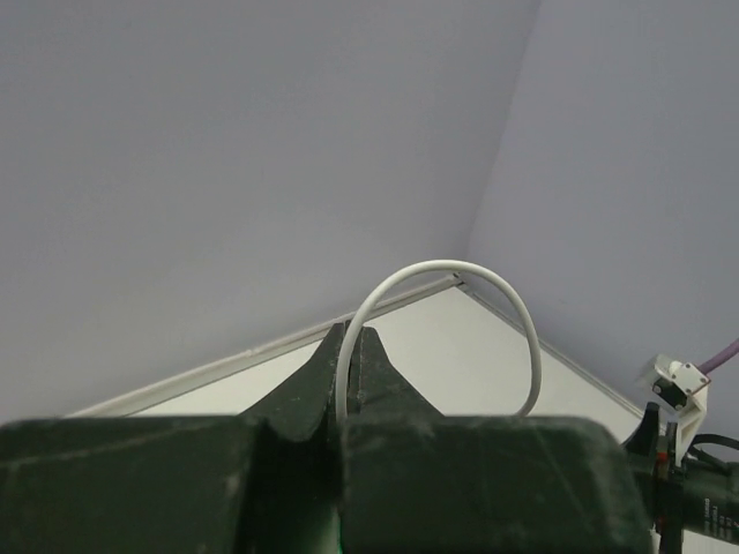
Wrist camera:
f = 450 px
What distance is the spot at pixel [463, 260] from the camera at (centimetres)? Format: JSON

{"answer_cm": 108.9}

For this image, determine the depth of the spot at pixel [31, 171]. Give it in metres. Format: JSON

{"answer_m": 0.446}

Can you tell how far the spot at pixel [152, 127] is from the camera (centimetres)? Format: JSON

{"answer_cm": 49.6}

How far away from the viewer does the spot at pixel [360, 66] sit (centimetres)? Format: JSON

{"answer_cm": 62.0}

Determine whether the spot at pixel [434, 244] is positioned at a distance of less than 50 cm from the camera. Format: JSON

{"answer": false}

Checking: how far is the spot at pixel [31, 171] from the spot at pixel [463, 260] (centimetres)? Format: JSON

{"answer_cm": 85.4}

